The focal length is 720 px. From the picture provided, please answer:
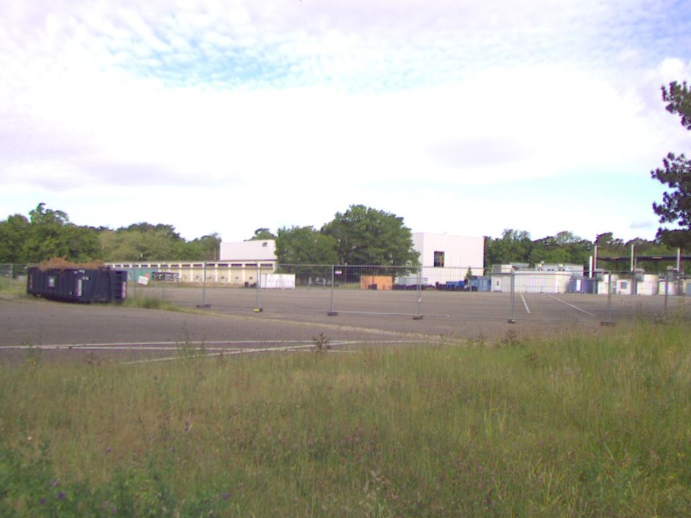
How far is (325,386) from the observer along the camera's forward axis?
7.32 m

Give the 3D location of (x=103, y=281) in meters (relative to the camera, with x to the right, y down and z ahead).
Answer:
(-11.11, 1.01, 32.53)

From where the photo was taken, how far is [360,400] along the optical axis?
6794 mm

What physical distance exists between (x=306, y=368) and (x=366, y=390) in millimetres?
1326

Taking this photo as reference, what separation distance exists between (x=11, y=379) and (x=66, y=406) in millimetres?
1491

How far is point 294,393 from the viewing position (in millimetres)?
7014

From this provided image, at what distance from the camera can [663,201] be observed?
34.3m

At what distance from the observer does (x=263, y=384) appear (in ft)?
23.5

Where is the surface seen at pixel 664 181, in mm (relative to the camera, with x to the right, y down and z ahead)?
(14009, -3258, 32987)

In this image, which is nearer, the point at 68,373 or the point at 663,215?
the point at 68,373

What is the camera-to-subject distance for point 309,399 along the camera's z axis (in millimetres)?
6559

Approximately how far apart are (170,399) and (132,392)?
0.53 metres

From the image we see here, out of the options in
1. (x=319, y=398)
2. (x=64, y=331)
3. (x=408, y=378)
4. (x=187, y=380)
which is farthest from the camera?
(x=64, y=331)

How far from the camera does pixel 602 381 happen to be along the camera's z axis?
8267 millimetres

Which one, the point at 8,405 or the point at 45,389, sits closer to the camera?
the point at 8,405

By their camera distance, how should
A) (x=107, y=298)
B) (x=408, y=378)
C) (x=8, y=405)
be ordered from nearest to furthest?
1. (x=8, y=405)
2. (x=408, y=378)
3. (x=107, y=298)

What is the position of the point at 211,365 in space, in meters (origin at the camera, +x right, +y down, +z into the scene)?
(-1.47, 1.13, 7.80)

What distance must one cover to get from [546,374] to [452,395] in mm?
2667

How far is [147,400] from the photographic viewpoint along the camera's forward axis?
251 inches

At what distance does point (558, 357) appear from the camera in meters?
9.34

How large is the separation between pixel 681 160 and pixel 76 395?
30.8 meters

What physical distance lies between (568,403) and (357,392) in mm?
2074

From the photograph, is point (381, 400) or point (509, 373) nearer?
point (381, 400)
